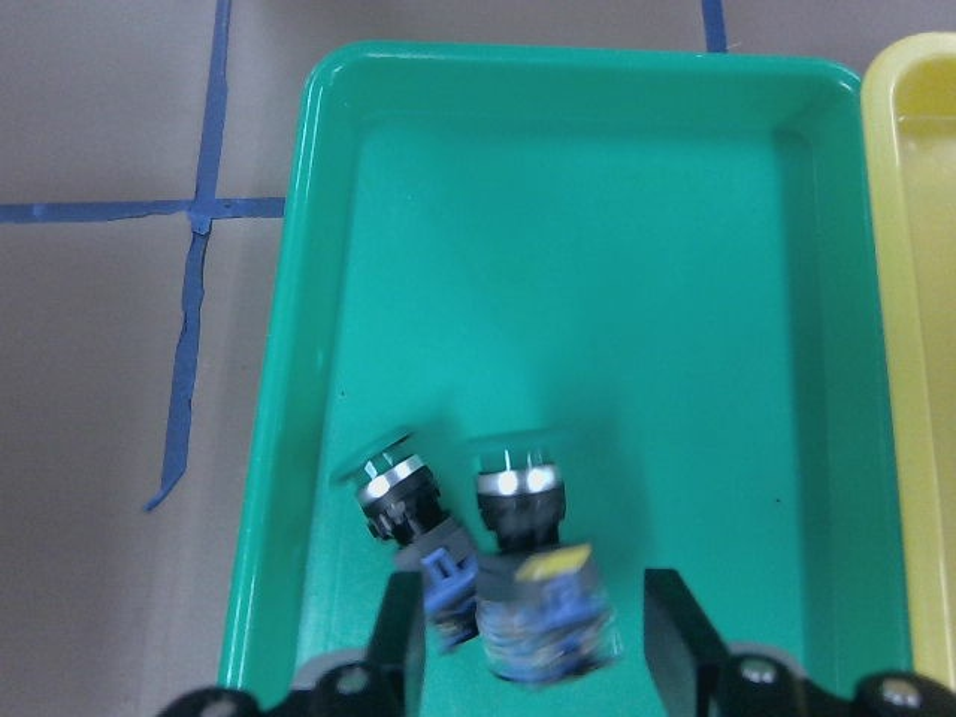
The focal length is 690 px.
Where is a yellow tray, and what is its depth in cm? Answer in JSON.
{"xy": [911, 81], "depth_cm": 29.7}
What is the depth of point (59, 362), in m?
0.302
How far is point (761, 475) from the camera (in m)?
0.284
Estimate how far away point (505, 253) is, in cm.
30.8
